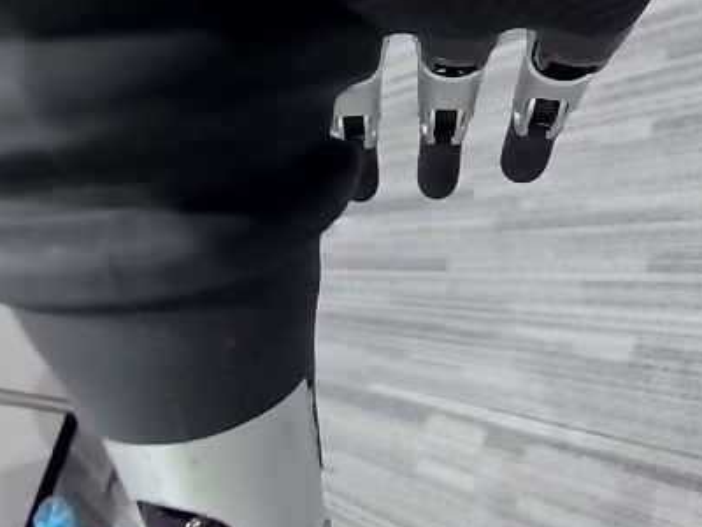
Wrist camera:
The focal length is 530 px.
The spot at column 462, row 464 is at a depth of 71.3 centimeters.
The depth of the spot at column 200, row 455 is 6.4 centimeters.
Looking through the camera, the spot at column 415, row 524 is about 73.1 centimeters away.
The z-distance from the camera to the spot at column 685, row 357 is 56.3 centimeters.
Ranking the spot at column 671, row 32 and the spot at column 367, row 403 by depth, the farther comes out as the spot at column 367, row 403.
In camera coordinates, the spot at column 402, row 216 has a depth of 99.7 centimeters.
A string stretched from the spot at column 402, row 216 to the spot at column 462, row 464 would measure 46.5 centimeters.
